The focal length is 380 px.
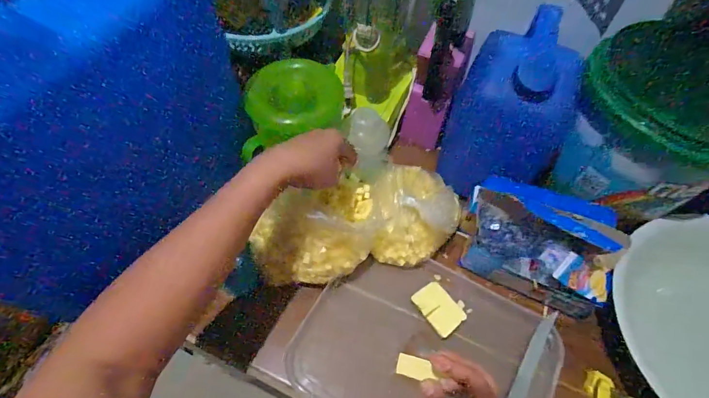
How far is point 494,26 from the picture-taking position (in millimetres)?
581

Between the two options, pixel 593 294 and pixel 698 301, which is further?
pixel 698 301

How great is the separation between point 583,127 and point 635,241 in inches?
16.34

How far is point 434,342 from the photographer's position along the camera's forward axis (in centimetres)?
49.7

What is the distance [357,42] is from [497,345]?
1.464 ft

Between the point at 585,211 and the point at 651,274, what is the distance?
38.7 centimetres

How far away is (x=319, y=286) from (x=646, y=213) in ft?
1.45

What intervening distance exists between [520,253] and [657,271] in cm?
43.1

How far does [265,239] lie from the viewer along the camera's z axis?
0.51 m

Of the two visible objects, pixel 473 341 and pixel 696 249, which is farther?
pixel 696 249

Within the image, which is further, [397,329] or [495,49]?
[495,49]

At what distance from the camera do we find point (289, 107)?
486 mm

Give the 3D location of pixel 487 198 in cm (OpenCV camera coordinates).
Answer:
(18.5, 0.0, 52.5)

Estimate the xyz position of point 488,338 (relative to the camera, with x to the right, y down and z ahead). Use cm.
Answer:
(17.6, 18.4, 49.3)

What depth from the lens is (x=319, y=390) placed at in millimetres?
467

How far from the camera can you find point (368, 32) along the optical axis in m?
0.51

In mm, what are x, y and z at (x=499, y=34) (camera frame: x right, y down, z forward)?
(212, -242, 551)

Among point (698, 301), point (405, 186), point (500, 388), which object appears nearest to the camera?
point (500, 388)

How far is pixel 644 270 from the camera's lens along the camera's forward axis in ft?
2.48

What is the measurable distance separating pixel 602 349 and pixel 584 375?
0.04 m

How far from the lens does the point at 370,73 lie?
608mm

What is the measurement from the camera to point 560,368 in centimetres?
47.7

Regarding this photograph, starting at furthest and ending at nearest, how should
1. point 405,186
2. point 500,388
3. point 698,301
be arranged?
1. point 698,301
2. point 405,186
3. point 500,388
